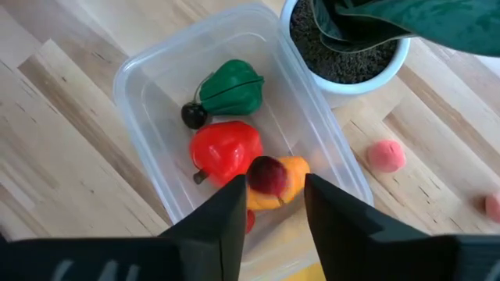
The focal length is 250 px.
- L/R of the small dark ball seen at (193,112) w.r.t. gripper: Left
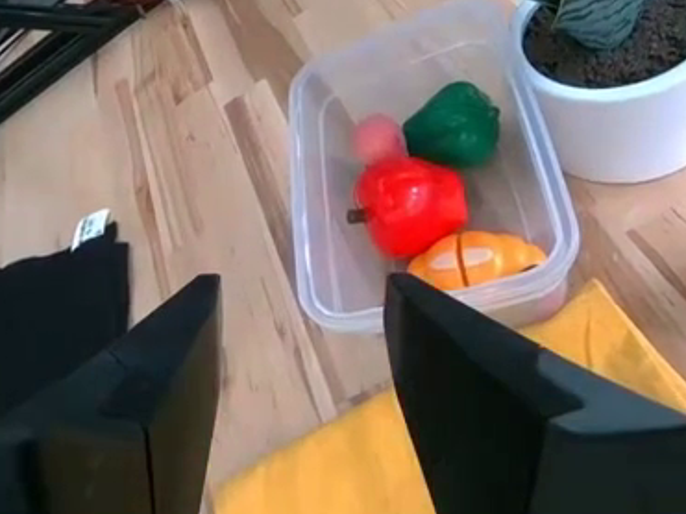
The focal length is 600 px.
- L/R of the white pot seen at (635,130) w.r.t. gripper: Right
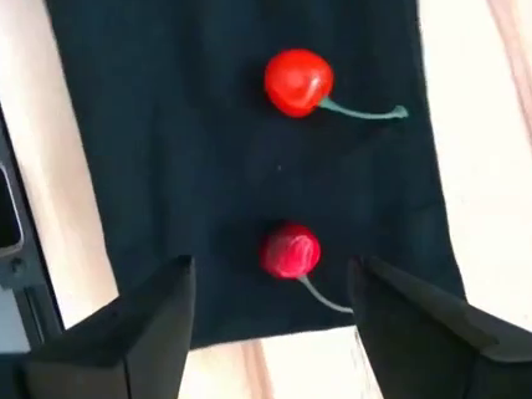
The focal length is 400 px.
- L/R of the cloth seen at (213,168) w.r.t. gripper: Left
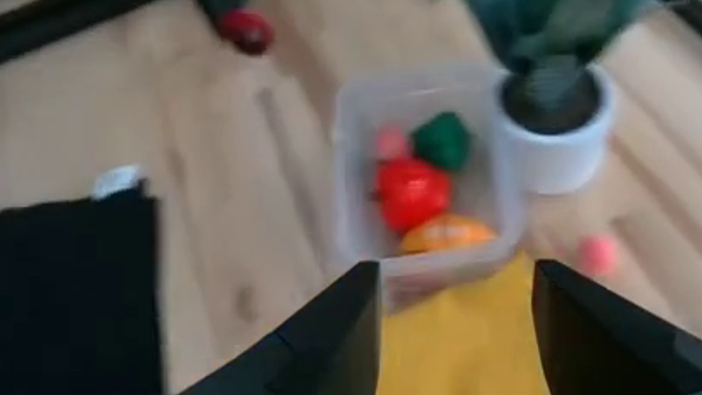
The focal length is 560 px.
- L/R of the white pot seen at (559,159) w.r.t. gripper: Right
